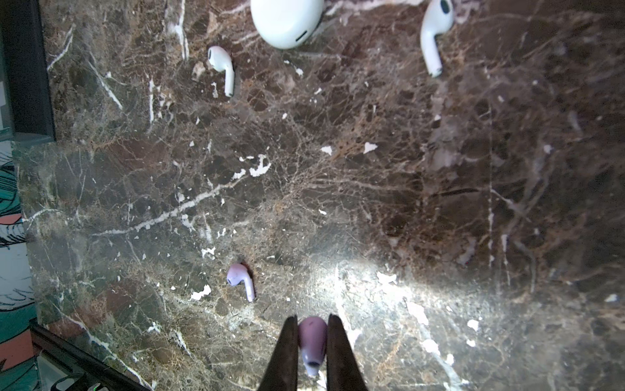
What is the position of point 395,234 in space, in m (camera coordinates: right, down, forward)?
(0.053, 0.019, 0.136)

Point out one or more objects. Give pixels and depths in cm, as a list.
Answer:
- bench (439, 203): 12.5 cm
- lilac earbud (312, 341): 8.6 cm

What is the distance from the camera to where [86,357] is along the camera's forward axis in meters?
0.345

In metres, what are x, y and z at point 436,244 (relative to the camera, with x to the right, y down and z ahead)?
(0.074, 0.023, 0.127)

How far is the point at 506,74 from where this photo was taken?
0.108 metres

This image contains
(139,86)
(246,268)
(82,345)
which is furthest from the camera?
(82,345)

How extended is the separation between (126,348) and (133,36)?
0.354 m

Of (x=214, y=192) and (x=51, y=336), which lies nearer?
(x=214, y=192)

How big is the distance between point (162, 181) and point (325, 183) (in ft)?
0.587

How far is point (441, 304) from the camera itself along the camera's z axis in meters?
0.129

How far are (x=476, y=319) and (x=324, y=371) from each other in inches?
4.36

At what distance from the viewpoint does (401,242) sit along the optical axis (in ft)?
0.443

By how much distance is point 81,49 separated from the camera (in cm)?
26.6

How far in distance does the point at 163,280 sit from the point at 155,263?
21mm

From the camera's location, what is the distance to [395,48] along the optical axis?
12.6 cm

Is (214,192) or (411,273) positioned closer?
(411,273)

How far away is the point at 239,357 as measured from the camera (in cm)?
20.4

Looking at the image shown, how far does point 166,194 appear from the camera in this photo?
226 mm
